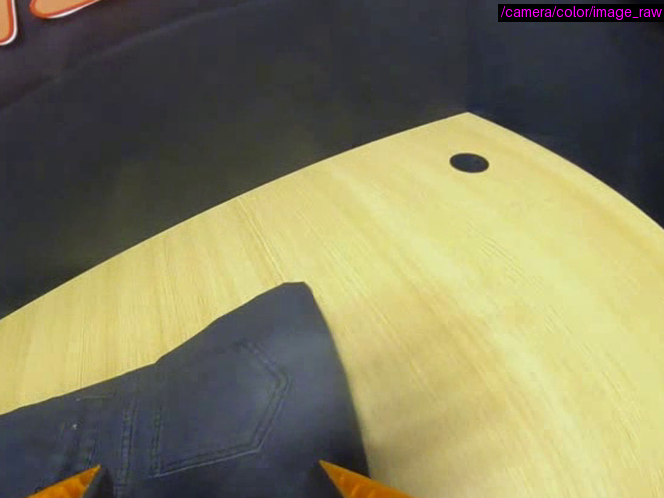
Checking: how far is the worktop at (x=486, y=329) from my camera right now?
About 303 millimetres

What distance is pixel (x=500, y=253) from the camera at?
About 359 millimetres

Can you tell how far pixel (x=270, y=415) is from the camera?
About 231 millimetres

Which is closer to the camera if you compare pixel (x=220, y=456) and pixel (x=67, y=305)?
Pixel (x=220, y=456)

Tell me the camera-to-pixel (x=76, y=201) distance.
About 440 millimetres

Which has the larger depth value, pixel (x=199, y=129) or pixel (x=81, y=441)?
Pixel (x=199, y=129)

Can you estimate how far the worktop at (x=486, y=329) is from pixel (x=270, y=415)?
About 194 millimetres

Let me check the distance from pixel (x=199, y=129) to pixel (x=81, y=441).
About 435 millimetres

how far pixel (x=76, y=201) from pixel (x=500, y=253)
About 522 millimetres

